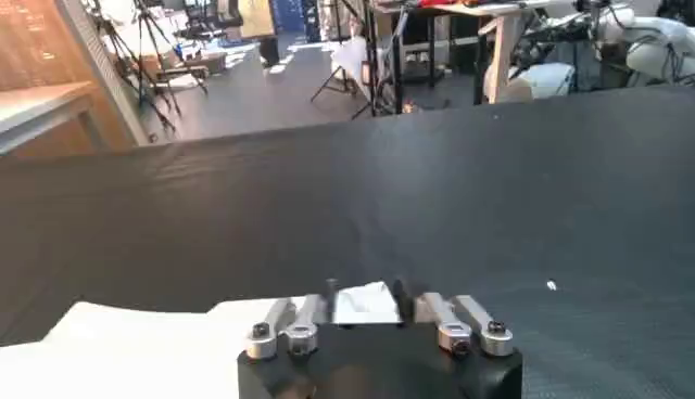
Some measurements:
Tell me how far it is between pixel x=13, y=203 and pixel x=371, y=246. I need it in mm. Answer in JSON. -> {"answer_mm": 383}
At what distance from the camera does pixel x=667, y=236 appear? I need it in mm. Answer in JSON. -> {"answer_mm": 227}
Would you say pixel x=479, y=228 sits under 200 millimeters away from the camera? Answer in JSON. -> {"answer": false}
